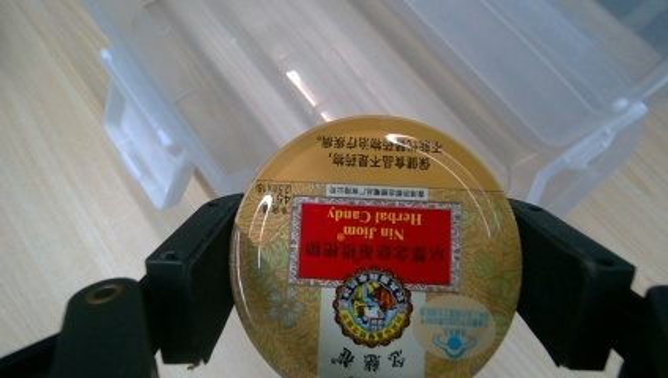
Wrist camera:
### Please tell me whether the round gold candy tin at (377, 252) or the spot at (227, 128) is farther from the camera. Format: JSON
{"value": "spot at (227, 128)"}

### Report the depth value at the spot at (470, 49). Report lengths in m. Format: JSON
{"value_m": 0.293}

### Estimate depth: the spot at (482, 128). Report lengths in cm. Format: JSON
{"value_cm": 27.3}

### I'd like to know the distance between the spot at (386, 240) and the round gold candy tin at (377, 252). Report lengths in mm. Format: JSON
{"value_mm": 3}

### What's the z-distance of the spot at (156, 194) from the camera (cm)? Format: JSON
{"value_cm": 18.9}

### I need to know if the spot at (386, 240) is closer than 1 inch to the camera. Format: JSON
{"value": false}

